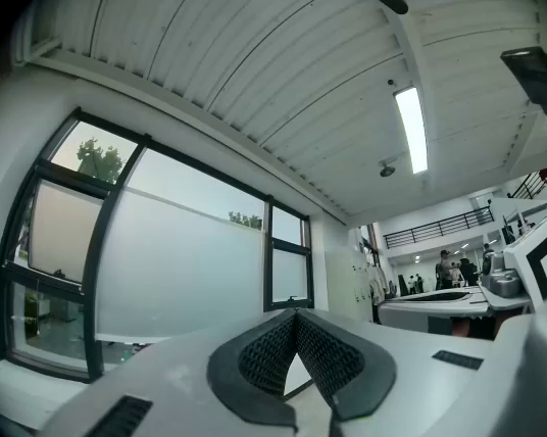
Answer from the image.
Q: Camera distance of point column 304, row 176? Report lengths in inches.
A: 91 in
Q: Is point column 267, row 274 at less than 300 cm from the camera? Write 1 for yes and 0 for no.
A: 1
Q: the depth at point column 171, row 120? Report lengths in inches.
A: 51 in
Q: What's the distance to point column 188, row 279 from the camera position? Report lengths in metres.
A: 1.28 m
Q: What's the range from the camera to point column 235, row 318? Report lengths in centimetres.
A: 141 cm
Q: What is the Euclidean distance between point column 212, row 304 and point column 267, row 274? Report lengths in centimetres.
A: 73 cm
